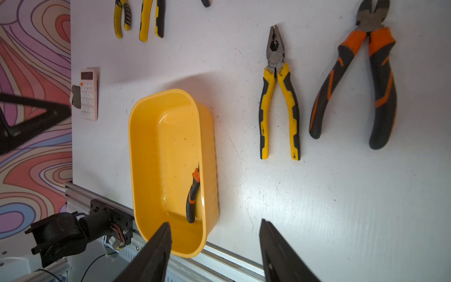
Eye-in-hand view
### What is the pliers near [370, 27]'s position relative to the fingertips, in the tool frame?
Right: 16.6 cm; up: 11.4 cm; forward: 14.7 cm

### Should the TCP slide left or right to align with the shallow yellow tray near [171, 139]?
Left

### How far forward is the shallow yellow tray, measured from the fingertips along where the gripper points?
23.7 cm

